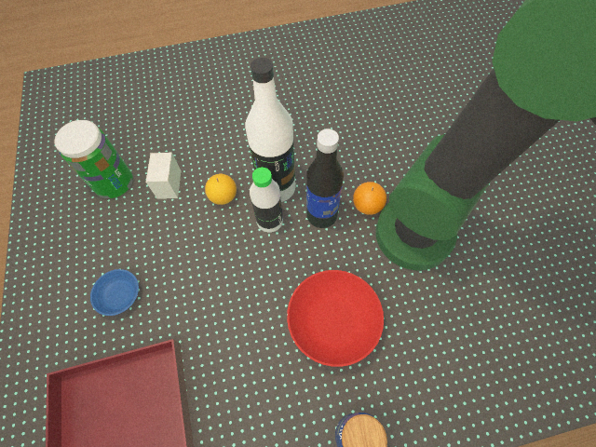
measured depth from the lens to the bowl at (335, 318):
66.3cm
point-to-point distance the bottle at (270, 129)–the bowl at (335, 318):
32.8cm
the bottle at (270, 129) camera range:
59.1cm
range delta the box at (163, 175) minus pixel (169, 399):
11.6cm
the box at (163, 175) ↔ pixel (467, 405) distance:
64.4cm
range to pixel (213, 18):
208.0cm
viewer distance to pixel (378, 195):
71.1cm
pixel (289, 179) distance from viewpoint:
71.7cm
